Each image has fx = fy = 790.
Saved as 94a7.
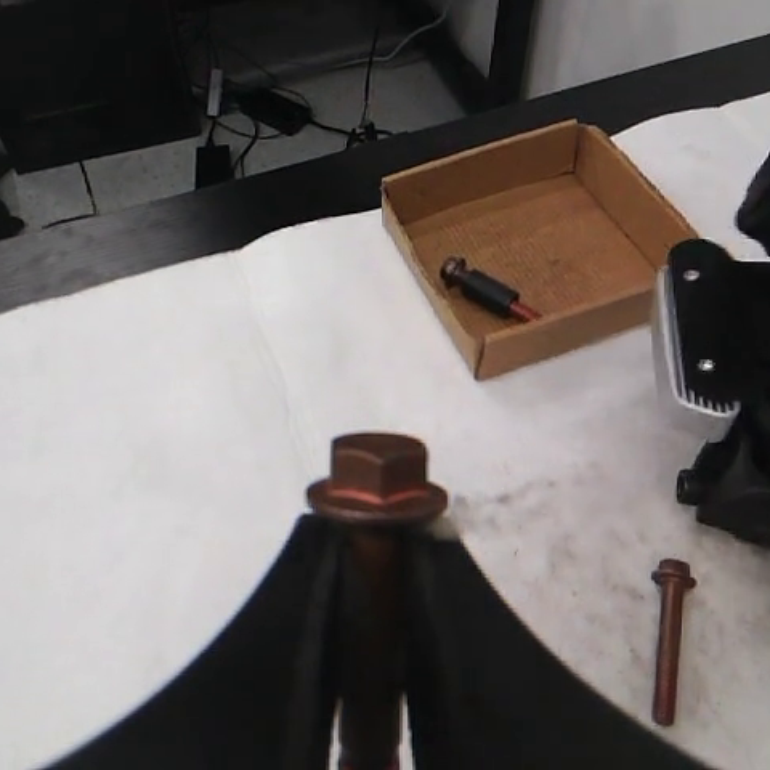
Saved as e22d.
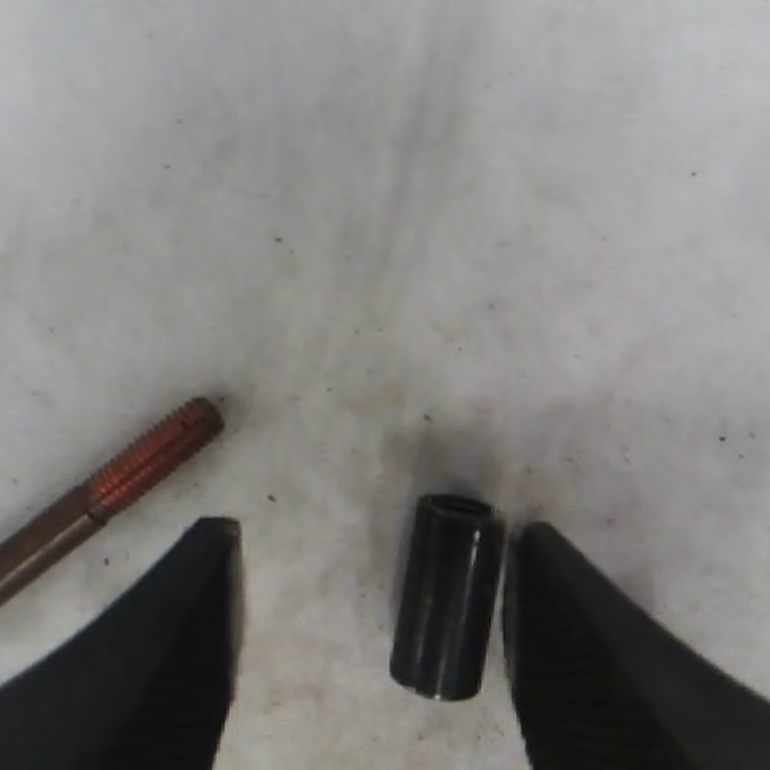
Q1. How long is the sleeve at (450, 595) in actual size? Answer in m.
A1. About 0.04 m.

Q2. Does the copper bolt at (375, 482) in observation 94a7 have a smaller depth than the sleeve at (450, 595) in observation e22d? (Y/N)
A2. Y.

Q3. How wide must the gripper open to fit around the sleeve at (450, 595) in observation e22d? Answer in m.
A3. About 0.02 m.

